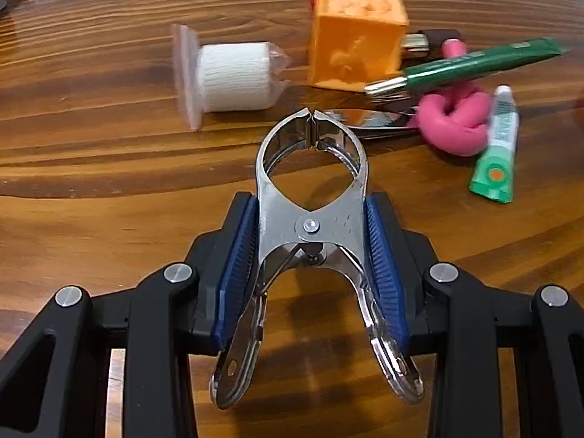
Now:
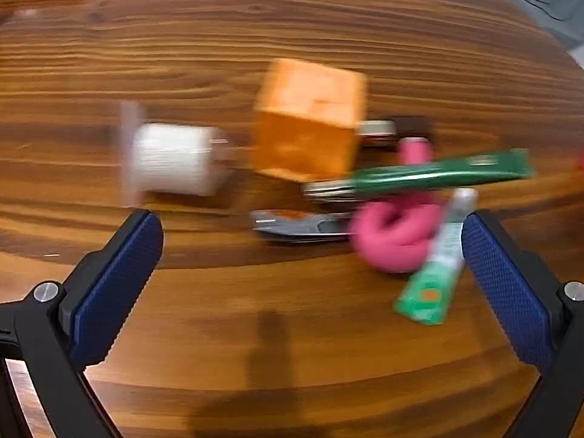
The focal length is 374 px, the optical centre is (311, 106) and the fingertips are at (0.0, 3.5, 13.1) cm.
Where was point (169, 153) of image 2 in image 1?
[232, 65]
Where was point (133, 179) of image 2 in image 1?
[197, 100]
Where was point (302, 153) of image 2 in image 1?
[355, 59]
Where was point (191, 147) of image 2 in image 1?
[254, 57]
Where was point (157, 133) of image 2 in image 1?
[217, 51]
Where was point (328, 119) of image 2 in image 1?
[380, 18]
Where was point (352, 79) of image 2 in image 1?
out of view
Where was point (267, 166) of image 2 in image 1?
[321, 78]
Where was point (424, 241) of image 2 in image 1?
[483, 126]
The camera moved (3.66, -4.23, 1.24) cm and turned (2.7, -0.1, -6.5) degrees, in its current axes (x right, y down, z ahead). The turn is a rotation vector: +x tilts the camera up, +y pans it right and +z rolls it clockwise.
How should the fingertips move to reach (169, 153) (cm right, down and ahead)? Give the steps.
Same point in image 1: (232, 65)
Lens distortion: small
Without the rotation = (232, 65) rotated by (-2.7, 0.1, 6.5) degrees = (237, 74)
Shift in y = 74 - 153 = -79 px
Pixels from centre = 74 - 106 = -32 px
Depth = (focal length * move down - pixels from centre * move ahead) / shift = (374 * (-4.23) - (-32) * 1.24) / (-79) = (-1582.02 - (-39.68)) / (-79) = -1542.34 / (-79) = 19.5 cm
Right of the camera ~ -7.9 cm
Down from the camera ~ 2.6 cm
From the fingertips = (right, down, depth) - fingertips = (-7.9, 2.6, 19.5) - (0.0, 3.5, 13.1) = (-7.9, -0.9, 6.4) cm
Between the fingers? no
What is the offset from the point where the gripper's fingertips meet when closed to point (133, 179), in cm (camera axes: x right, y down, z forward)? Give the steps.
Same point in image 1: (197, 100)
Lens distortion: too large to triangulate
Estimated depth ~ 18.7 cm
Right of the camera ~ -9.8 cm
Down from the camera ~ 4.1 cm
From the fingertips = (right, down, depth) - fingertips = (-9.8, 4.1, 18.7) - (0.0, 3.5, 13.1) = (-9.8, 0.6, 5.6) cm
Between the fingers? no
